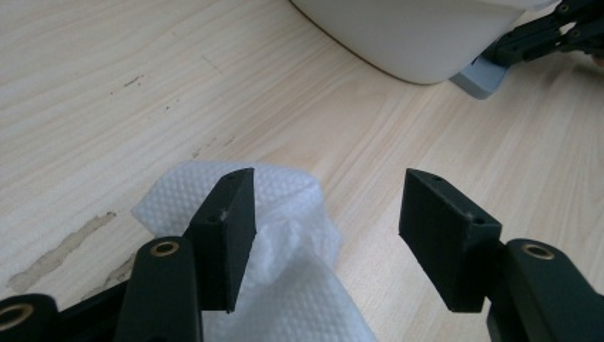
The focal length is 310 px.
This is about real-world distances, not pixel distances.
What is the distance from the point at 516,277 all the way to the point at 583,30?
24.9 centimetres

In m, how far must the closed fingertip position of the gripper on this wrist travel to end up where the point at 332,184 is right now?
0.066

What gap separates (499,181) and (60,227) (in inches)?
10.09

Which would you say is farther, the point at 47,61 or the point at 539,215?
the point at 539,215

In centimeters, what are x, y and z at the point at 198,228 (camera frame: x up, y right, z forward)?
(-1.3, -2.4, 7.1)

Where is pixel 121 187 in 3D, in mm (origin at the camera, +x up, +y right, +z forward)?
(-8, -87, 148)

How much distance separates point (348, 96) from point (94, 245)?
0.167m

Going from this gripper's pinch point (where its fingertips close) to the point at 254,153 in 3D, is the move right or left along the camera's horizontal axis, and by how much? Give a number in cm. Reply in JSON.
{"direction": "left", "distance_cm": 3.6}

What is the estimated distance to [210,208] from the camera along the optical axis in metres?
0.077

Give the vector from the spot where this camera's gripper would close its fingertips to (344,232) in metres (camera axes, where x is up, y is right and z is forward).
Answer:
(-0.026, 0.013, 0.054)

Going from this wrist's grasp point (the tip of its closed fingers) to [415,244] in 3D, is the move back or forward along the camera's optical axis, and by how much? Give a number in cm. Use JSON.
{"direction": "back", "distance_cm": 2.0}

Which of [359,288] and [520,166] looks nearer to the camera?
[359,288]

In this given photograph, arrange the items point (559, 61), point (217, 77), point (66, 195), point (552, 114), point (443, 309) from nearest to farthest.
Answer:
point (66, 195)
point (443, 309)
point (217, 77)
point (552, 114)
point (559, 61)

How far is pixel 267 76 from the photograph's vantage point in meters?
0.200

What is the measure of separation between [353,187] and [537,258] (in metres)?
0.121

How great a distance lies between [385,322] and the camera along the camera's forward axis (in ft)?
0.500

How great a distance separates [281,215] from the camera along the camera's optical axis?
5.48 inches

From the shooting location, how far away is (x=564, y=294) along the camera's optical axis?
0.176 feet

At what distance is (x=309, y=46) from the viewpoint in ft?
0.728

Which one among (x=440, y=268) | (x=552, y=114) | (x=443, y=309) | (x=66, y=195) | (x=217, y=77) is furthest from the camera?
(x=552, y=114)

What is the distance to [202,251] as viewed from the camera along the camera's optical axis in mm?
72

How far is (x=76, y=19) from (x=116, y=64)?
41 mm

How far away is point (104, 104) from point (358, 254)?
0.157 meters

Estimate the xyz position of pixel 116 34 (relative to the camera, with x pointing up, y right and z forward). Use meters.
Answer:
(0.082, -0.112, 0.185)

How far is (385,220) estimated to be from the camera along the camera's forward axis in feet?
0.582

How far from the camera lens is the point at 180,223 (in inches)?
5.75

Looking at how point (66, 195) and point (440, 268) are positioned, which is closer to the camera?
point (440, 268)
